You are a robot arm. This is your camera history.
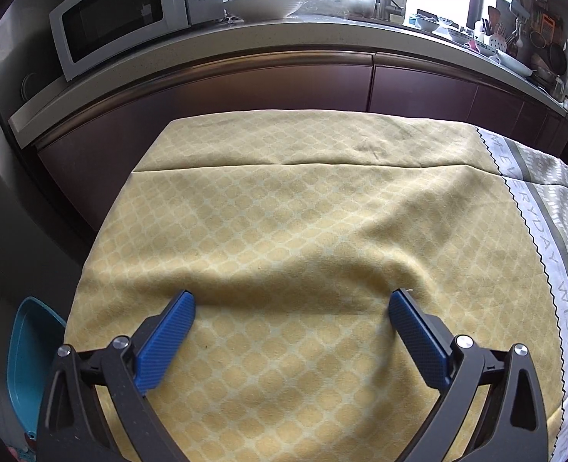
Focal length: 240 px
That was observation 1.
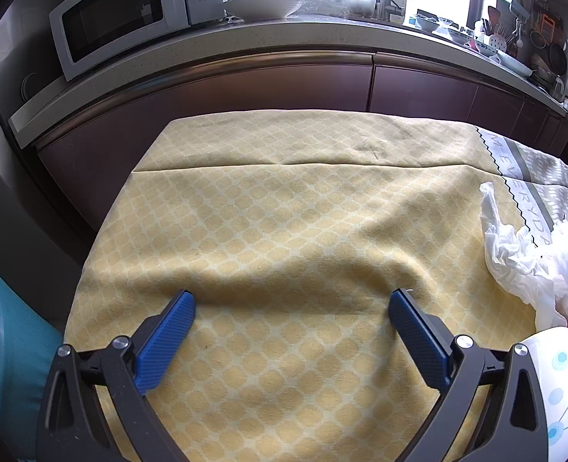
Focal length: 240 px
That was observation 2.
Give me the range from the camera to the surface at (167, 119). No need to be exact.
34 cm
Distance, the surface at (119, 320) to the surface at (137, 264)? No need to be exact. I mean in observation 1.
4 cm
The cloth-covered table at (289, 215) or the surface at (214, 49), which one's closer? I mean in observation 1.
the cloth-covered table at (289, 215)
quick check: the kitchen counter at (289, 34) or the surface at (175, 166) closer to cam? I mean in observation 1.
the surface at (175, 166)
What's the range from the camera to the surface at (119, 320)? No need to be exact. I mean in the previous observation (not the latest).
10 cm
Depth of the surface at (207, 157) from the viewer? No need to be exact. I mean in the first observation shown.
18 cm
